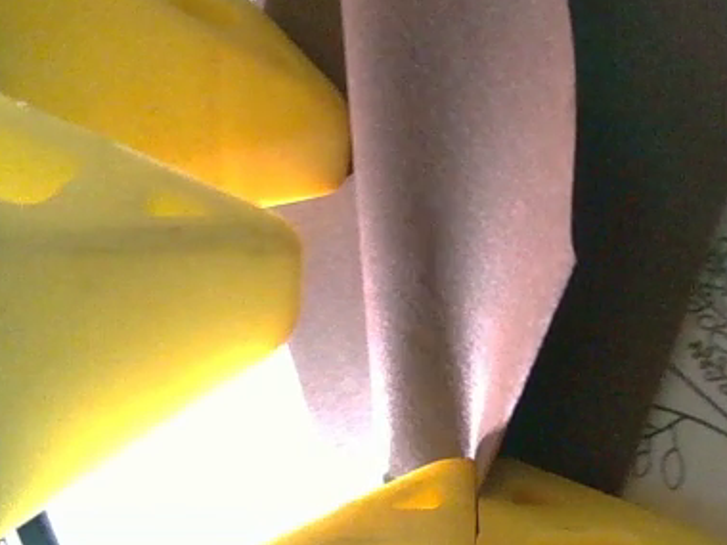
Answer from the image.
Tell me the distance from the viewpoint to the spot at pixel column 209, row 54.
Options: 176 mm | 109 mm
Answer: 109 mm
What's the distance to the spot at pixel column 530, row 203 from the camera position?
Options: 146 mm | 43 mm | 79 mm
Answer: 79 mm
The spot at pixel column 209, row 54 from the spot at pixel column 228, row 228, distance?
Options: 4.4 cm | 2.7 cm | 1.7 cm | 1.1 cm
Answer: 4.4 cm
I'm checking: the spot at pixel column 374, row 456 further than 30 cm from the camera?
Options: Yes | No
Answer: No
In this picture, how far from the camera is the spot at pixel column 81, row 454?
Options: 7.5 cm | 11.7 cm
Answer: 7.5 cm
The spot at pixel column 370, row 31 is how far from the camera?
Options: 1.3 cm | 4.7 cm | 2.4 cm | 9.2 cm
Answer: 9.2 cm
